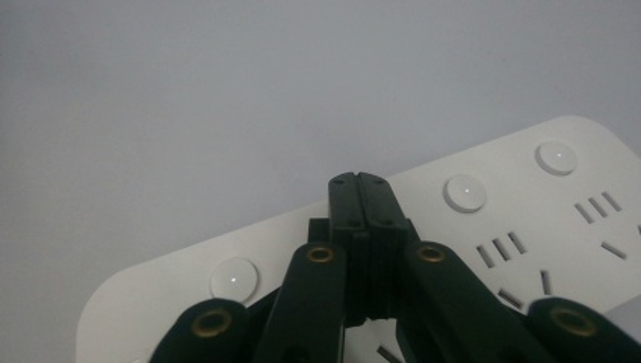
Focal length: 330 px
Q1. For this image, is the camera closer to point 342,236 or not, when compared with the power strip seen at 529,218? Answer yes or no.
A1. yes

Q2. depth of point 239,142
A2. roughly 16.7 centimeters

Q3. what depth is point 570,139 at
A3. roughly 13.1 centimeters

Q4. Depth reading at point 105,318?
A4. roughly 9.6 centimeters

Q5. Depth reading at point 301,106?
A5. roughly 18.0 centimeters

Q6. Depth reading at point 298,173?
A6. roughly 15.9 centimeters

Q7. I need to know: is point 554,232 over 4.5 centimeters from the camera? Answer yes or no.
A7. yes

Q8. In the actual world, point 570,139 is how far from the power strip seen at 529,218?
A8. roughly 4.4 centimeters

